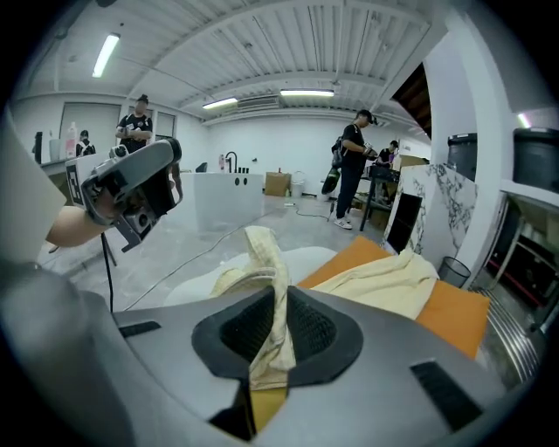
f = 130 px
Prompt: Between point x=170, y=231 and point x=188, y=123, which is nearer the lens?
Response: point x=170, y=231

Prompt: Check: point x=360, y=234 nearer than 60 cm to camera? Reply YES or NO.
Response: NO

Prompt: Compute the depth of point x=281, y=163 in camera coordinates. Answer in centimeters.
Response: 408

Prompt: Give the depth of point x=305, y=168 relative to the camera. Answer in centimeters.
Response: 393

